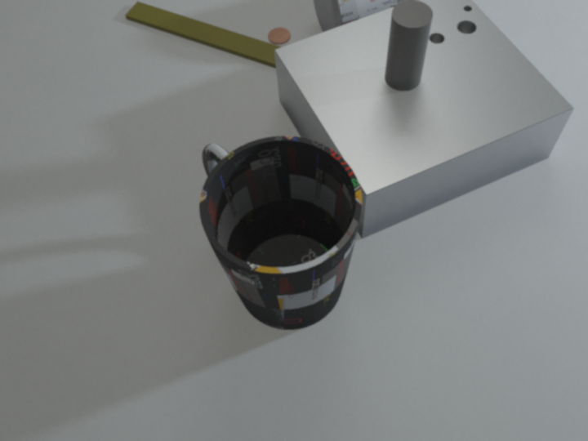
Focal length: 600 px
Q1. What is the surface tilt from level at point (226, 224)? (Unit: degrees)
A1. 85°.

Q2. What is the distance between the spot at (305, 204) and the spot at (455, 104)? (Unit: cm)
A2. 13.0 cm.

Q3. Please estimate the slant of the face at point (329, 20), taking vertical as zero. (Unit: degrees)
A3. 0°.

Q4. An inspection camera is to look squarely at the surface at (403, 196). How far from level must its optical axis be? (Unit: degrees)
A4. 0°.

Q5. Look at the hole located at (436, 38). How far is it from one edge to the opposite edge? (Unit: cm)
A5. 1.2 cm.

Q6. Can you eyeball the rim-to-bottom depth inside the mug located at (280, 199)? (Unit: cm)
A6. 10.1 cm.

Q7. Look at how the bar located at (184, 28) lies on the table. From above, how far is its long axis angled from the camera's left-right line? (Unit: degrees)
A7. 26°.

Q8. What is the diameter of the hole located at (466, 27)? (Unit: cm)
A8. 1.5 cm.

